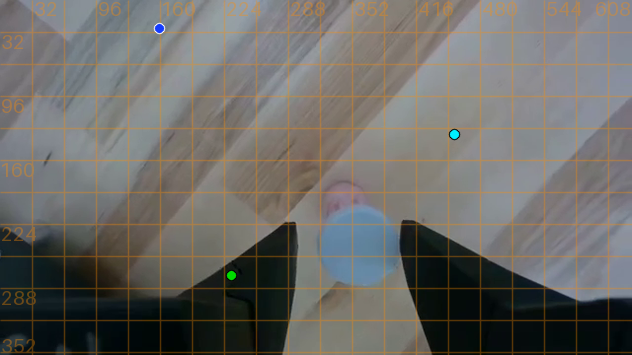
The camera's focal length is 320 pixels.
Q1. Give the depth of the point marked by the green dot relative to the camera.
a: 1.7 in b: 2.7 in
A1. b: 2.7 in

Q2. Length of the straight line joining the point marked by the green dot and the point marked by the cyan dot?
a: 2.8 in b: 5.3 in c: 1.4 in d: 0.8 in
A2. b: 5.3 in

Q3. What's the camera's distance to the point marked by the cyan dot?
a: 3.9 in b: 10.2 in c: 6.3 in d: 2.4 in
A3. c: 6.3 in

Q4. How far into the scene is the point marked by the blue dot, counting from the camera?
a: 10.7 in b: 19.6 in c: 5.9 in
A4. c: 5.9 in

